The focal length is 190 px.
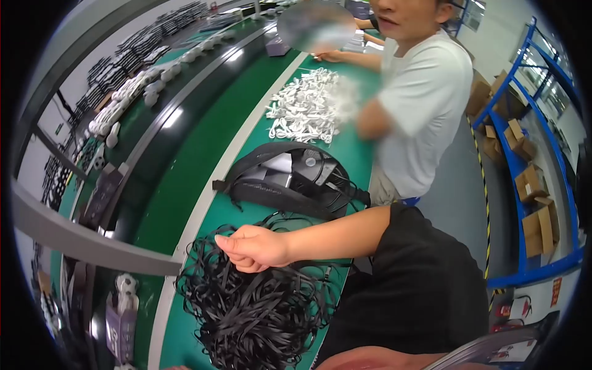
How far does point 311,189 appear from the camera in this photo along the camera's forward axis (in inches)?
16.46

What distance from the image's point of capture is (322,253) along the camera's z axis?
11.81 inches

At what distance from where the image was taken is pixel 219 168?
45.6 cm

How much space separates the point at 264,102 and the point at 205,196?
0.349 metres

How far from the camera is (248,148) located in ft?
1.587

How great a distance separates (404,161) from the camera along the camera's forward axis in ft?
1.797

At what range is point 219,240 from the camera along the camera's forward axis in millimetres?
240

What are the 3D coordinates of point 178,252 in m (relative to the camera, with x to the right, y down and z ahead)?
(-0.292, 0.155, 0.363)

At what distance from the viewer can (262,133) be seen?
1.665ft

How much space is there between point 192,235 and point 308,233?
0.931ft

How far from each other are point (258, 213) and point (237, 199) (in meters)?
0.058

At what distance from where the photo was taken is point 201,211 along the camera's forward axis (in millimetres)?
411

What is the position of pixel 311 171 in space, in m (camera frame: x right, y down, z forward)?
(0.022, -0.031, 0.389)

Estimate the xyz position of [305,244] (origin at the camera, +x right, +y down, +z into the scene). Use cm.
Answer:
(0.7, 9.0, 28.9)

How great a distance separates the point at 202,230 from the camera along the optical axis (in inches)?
15.15
